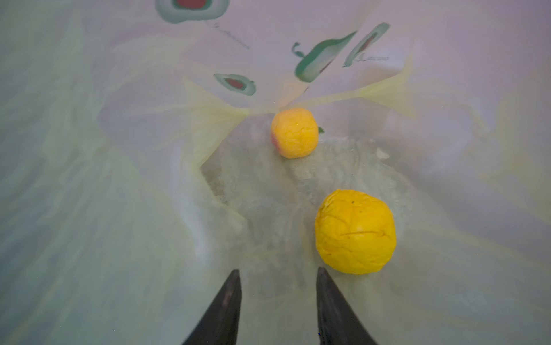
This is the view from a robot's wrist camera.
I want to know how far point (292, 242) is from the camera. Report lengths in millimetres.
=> Looks like 204 mm.
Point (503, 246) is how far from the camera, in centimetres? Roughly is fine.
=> It's roughly 21 cm from the lens.
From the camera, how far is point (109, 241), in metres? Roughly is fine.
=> The camera is 0.20 m from point (109, 241).
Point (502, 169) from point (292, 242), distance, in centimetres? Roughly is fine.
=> Straight line: 31 cm.
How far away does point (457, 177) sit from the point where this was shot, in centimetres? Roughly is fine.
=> Approximately 26 cm.
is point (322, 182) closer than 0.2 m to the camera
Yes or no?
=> no
